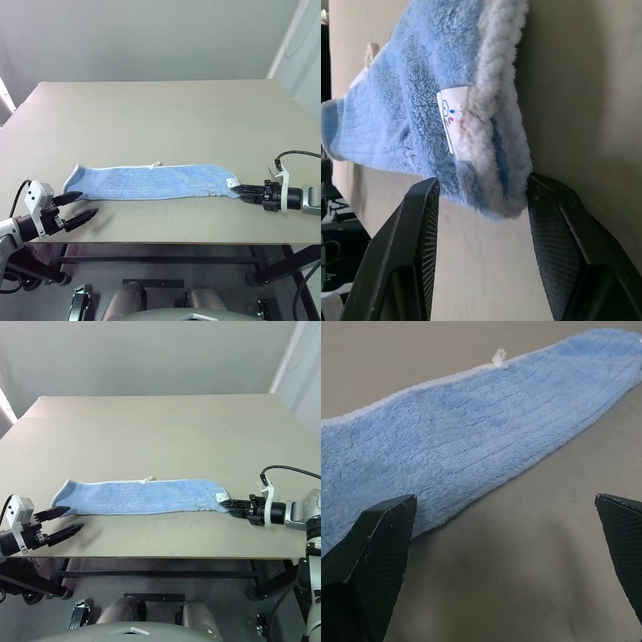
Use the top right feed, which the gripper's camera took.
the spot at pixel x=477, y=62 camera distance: 0.085 m
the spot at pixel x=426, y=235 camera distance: 0.065 m
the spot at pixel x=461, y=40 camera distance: 0.089 m
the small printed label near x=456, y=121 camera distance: 0.087 m
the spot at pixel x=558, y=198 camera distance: 0.074 m
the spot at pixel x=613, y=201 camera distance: 0.085 m
